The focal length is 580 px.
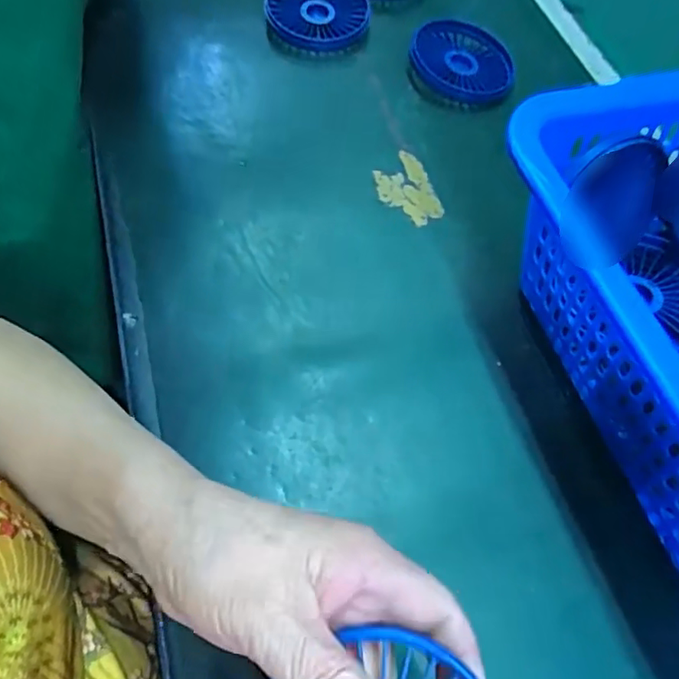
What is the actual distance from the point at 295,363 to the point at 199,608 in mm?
176

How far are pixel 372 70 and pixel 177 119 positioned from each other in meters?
0.175

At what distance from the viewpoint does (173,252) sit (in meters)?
0.380

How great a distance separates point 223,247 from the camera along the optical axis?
386 mm

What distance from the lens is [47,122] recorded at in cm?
45.1

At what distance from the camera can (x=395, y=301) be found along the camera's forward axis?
14.82 inches

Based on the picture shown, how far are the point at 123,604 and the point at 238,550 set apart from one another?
16.3 cm

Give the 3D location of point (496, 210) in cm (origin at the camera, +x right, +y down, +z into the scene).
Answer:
(11.0, -9.0, 40.8)

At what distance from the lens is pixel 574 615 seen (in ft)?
0.932

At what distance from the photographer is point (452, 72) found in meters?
0.492

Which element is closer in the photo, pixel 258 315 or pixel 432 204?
pixel 258 315

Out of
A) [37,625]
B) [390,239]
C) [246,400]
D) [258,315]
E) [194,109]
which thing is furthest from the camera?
[194,109]

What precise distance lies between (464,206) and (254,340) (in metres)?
0.182

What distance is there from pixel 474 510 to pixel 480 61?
390 millimetres

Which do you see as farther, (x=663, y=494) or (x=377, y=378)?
(x=377, y=378)

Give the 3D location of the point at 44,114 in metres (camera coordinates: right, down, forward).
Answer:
(-0.223, -0.170, 0.446)

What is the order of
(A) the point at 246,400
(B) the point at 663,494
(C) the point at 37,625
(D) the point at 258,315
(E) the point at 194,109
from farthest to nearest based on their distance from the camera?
(E) the point at 194,109 > (D) the point at 258,315 > (A) the point at 246,400 > (B) the point at 663,494 > (C) the point at 37,625

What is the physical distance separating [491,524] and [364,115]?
0.331m

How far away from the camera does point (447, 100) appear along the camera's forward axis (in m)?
0.481

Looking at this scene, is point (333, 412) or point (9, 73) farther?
point (9, 73)

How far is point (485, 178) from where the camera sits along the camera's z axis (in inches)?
16.58

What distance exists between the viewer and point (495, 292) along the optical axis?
0.378 m

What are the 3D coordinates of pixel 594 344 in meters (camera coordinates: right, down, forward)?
(0.134, 0.002, 0.304)
